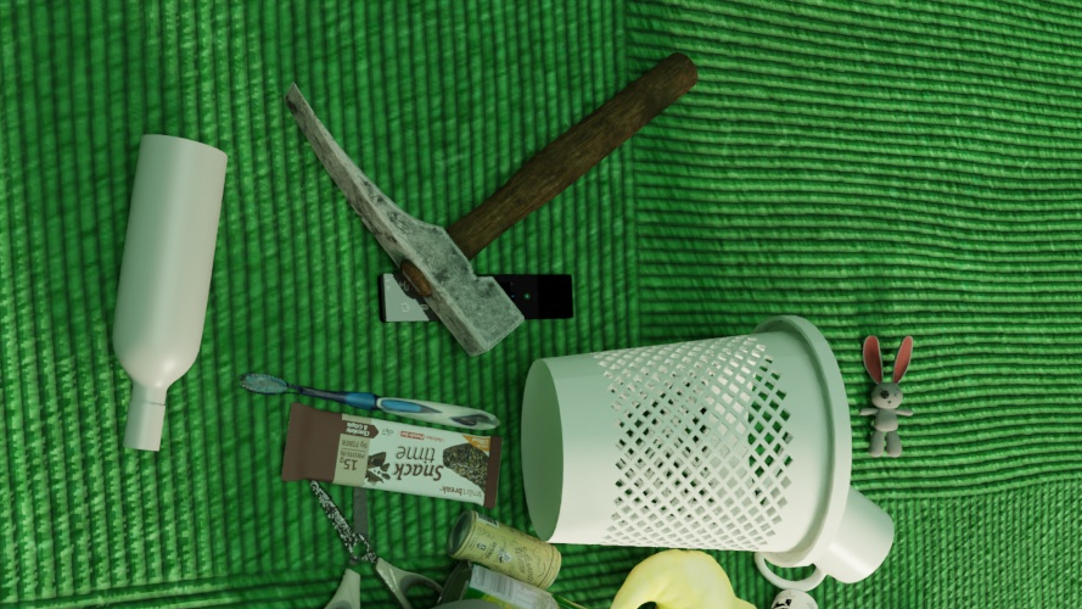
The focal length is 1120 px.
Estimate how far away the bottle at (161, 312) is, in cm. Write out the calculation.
Endpoints: (185, 139), (140, 450)
Actual span ≈ 20.1 cm
Span in the image = √((185 − 140)² + (450 − 139)²) = 314 px
Distance = focal length × actual span / span in the image = 1120 × 20.1 / 314 = 71.7 cm
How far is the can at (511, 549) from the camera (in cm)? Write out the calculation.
Endpoints: (451, 528), (557, 575)
Actual span ≈ 8.8 cm
Span in the image = √((557 − 451)² + (575 − 528)²) = 116 px
Distance = focal length × actual span / span in the image = 1120 × 8.8 / 116 = 85.0 cm
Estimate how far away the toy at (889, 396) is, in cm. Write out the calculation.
Endpoints: (876, 337), (874, 458)
Actual span ≈ 11.1 cm
Span in the image = √((876 − 874)² + (458 − 337)²) = 121 px
Distance = focal length × actual span / span in the image = 1120 × 11.1 / 121 = 102.7 cm
